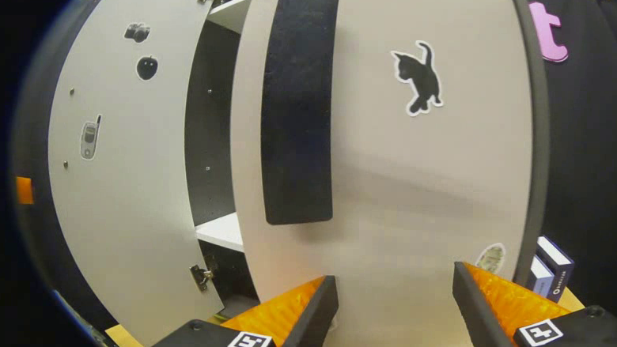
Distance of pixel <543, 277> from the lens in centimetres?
24.2 centimetres
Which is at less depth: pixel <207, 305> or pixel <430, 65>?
pixel <430, 65>
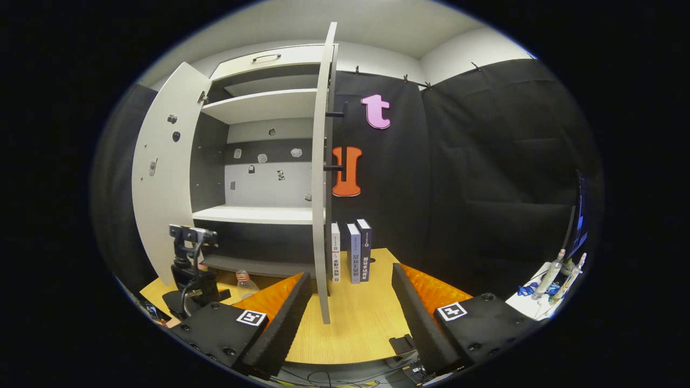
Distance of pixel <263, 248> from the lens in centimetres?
67.6 centimetres
